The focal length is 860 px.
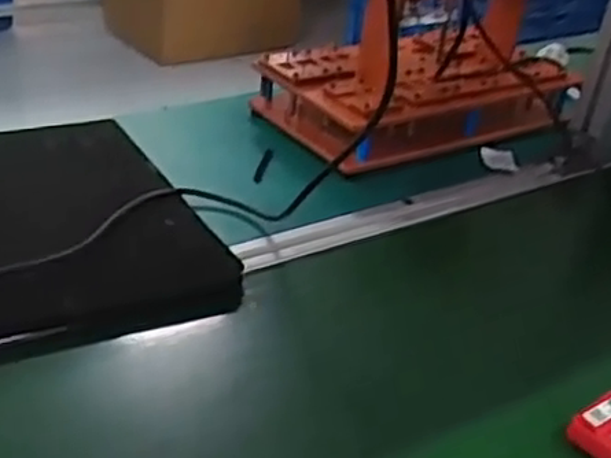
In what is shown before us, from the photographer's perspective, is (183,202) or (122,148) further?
(122,148)

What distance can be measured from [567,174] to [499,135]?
9.3 cm

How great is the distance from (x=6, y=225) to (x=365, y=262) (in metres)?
0.542

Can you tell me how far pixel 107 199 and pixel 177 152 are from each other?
112 mm

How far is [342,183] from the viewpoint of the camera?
0.913 m

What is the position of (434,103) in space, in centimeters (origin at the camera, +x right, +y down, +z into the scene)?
(14.1, -13.8, 97.2)

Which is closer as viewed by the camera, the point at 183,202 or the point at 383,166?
the point at 183,202

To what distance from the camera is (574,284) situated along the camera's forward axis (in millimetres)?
1148

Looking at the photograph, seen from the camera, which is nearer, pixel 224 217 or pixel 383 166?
pixel 224 217

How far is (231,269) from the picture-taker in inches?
29.08

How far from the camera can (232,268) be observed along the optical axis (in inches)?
29.14

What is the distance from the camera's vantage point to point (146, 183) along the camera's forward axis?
0.870 m

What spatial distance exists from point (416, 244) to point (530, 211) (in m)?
0.153

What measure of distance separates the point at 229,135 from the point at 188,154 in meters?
0.078

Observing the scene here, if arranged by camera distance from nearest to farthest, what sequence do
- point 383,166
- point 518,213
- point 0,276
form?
point 0,276 → point 383,166 → point 518,213

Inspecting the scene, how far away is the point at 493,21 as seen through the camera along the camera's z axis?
3.594 ft

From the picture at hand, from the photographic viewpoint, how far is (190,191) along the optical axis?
853 millimetres

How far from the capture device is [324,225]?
2.794 ft

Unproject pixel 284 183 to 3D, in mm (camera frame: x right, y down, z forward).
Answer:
(-22, -47, 897)

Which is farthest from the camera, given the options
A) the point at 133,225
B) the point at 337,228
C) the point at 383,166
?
the point at 383,166

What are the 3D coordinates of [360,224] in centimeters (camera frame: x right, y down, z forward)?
(5.4, -0.5, 86.8)

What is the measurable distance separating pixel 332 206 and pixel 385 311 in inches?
13.98

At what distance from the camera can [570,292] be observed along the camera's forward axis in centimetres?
114.1
